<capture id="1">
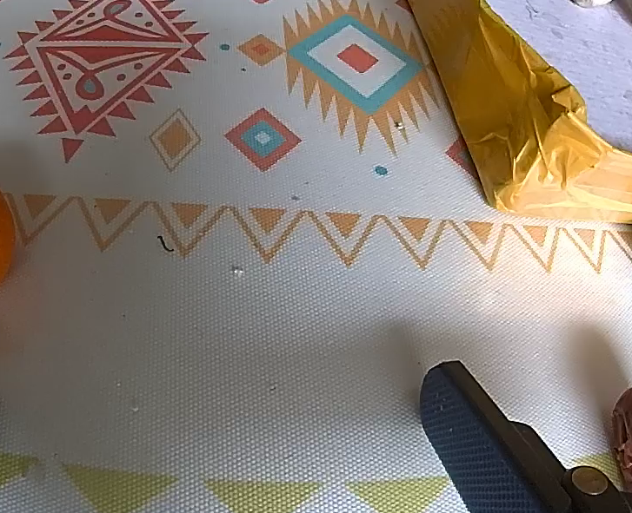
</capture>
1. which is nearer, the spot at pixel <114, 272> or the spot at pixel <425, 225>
the spot at pixel <114, 272>
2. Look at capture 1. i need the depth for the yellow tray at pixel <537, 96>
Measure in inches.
4.9 inches
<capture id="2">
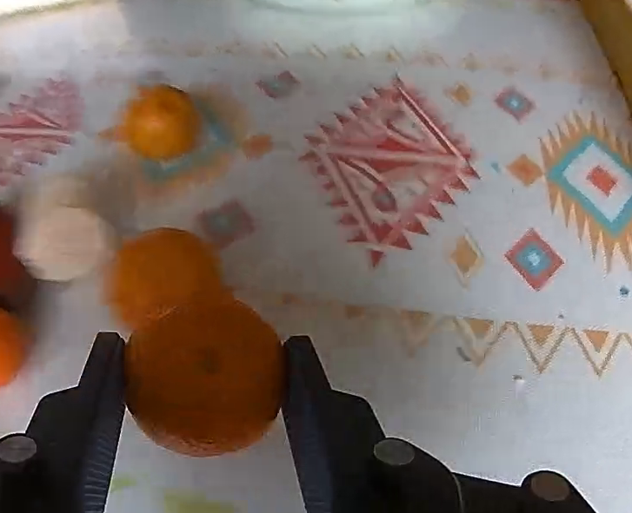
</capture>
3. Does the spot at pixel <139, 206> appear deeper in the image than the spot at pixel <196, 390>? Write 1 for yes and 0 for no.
1
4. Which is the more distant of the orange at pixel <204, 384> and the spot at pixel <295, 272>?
the spot at pixel <295, 272>
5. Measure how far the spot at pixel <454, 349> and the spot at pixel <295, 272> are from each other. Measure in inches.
2.3 inches
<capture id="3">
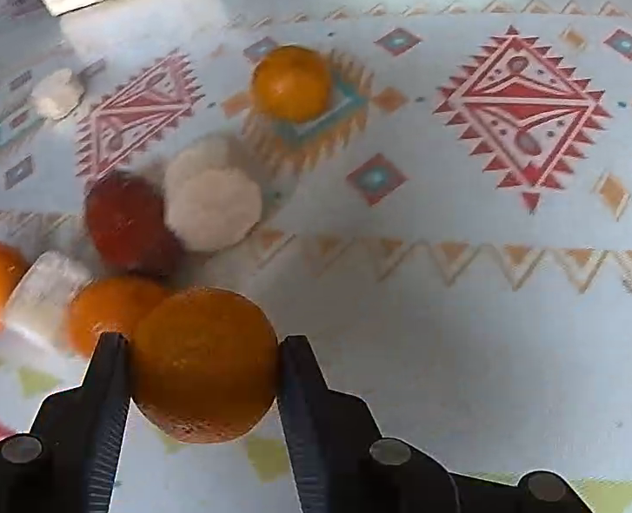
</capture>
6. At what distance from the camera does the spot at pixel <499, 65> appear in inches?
8.2 inches
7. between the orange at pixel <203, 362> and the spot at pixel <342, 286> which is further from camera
the spot at pixel <342, 286>
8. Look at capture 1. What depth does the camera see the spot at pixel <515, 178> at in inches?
5.4 inches
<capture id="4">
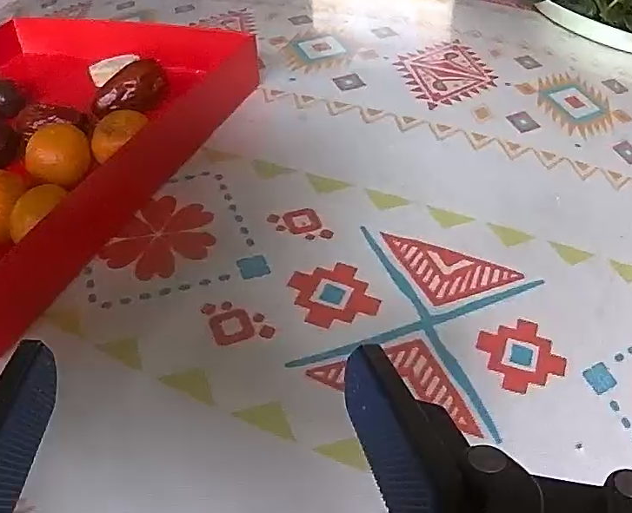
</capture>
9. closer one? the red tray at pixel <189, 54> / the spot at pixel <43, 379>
the spot at pixel <43, 379>
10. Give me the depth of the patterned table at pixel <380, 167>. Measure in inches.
10.2 inches
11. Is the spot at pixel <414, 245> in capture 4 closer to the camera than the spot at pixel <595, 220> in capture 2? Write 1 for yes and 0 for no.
0
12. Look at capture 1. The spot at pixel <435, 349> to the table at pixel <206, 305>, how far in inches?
2.2 inches
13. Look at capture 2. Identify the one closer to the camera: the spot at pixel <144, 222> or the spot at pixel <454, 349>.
the spot at pixel <454, 349>
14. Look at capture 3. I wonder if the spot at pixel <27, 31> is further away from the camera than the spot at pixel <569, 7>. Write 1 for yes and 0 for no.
1
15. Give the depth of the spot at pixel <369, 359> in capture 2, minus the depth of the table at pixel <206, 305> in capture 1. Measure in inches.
1.4 inches
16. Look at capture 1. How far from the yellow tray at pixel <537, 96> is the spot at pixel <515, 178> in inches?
0.9 inches
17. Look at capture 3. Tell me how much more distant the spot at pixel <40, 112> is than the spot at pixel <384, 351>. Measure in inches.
4.3 inches
